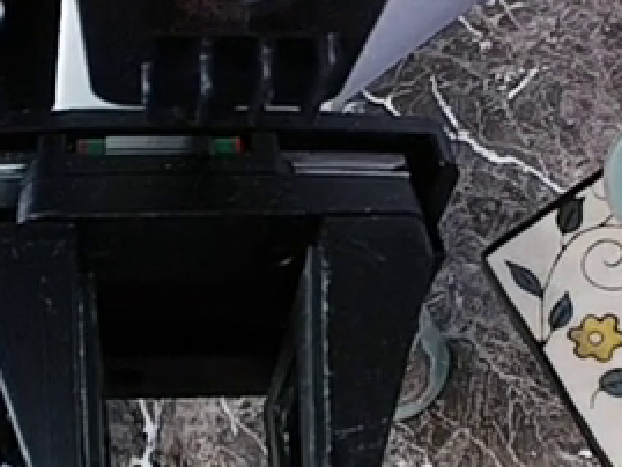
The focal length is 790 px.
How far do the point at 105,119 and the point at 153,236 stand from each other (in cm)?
2.5

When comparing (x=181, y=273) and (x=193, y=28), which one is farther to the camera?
(x=181, y=273)

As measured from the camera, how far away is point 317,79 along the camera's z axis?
0.330 ft

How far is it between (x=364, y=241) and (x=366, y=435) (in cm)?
3.2

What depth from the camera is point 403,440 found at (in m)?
0.494

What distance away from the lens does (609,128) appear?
22.16 inches

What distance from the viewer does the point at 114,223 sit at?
12.7cm

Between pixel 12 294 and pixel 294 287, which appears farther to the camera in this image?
pixel 294 287

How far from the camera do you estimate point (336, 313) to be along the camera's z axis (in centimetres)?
12.8

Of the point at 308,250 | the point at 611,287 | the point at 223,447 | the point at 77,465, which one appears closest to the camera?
the point at 77,465

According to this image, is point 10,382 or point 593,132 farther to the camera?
point 593,132

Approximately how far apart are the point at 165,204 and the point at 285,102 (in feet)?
0.108

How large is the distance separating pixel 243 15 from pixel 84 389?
0.206 ft

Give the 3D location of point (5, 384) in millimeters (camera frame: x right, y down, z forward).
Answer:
(-47, 23, 114)

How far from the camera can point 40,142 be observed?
0.438 ft

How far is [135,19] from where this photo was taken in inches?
3.36

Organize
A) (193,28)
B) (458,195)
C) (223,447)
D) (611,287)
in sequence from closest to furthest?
(193,28) < (611,287) < (223,447) < (458,195)

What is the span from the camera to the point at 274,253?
13.9cm

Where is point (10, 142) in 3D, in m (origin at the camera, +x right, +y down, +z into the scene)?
(-0.054, -0.017, 0.136)

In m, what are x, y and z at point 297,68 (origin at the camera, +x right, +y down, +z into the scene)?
(-0.002, -0.021, 0.099)

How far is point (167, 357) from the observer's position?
163 millimetres

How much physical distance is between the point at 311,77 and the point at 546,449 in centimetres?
39.5
